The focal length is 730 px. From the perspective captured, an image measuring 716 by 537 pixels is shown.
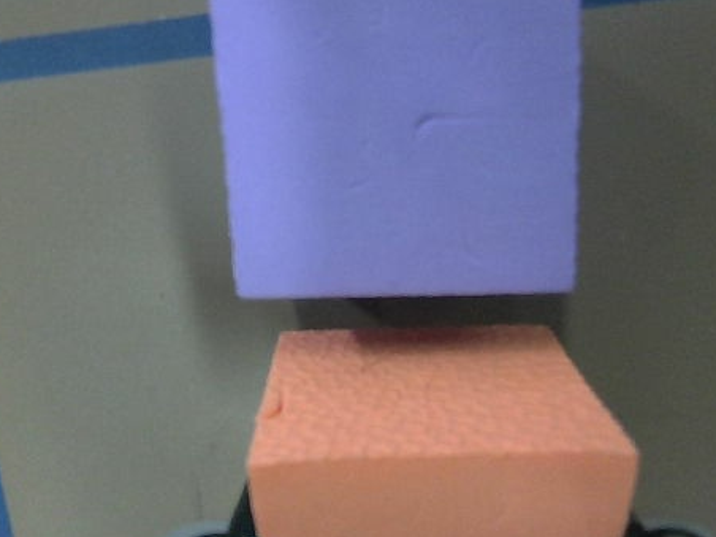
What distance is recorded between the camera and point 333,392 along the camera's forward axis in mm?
126

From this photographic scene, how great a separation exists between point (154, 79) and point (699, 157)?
132mm

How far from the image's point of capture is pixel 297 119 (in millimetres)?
117

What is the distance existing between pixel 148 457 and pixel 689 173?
151 millimetres

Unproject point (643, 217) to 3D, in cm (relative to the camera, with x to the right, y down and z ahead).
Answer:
(6.9, -1.2, 17.8)

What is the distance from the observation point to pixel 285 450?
110 mm

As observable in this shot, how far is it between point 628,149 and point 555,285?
0.243 feet

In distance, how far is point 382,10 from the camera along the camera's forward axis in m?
0.115

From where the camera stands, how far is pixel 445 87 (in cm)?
11.6

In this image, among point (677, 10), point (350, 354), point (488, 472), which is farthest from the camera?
point (677, 10)

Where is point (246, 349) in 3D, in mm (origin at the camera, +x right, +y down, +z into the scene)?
(-28, 20, 183)

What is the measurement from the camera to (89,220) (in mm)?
181

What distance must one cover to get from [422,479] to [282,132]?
0.190 feet

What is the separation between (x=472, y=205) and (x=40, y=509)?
0.467 ft

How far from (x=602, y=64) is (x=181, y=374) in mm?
127

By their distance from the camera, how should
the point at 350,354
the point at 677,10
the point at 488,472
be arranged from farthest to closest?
1. the point at 677,10
2. the point at 350,354
3. the point at 488,472

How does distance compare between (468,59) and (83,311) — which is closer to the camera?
(468,59)

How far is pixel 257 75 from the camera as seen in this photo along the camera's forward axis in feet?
0.382

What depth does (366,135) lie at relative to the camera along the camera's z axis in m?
0.117

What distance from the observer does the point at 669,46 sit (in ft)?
0.573

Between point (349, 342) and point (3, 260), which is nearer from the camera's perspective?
point (349, 342)

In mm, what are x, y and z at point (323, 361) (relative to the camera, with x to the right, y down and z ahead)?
(-6, 18, 136)

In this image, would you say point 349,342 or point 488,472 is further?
point 349,342
